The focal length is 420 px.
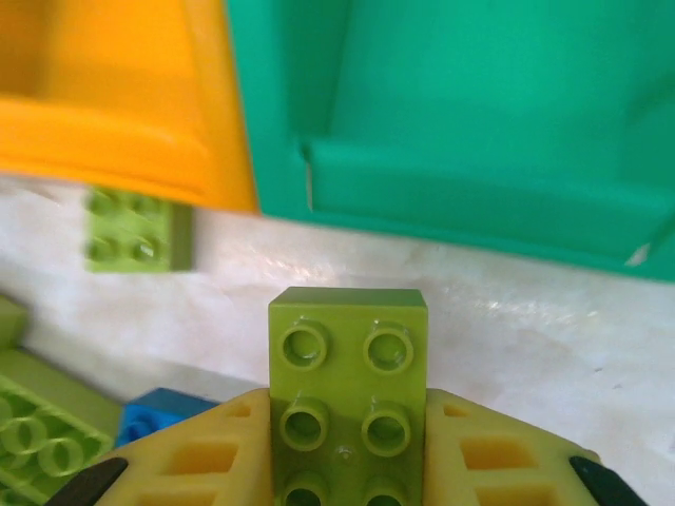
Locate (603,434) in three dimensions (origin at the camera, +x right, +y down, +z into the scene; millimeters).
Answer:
(90, 60, 139)

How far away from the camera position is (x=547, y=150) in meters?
0.140

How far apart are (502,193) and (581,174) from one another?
5.4 cm

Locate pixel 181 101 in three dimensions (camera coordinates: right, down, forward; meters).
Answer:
(-0.060, -0.060, 0.158)

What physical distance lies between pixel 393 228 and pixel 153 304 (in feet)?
0.337

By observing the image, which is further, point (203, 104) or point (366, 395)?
point (203, 104)

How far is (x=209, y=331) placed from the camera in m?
0.159

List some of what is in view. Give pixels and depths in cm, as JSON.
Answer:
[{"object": "lime green brick", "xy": [348, 392], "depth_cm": 8.0}, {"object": "green bin", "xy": [454, 137], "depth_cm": 14.4}, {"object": "orange-yellow bin", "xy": [95, 95], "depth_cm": 16.2}]

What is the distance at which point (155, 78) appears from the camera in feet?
0.524

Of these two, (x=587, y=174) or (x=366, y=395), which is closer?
(x=366, y=395)

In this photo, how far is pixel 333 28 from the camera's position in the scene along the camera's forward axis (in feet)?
0.413

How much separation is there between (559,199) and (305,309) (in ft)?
0.228

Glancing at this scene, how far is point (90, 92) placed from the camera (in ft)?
0.534

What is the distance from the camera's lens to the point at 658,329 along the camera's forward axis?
137 mm

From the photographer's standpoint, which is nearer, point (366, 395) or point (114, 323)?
point (366, 395)

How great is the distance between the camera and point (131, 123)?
0.117 metres

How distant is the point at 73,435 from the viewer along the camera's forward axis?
5.71 inches

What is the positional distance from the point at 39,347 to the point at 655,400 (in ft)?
0.759
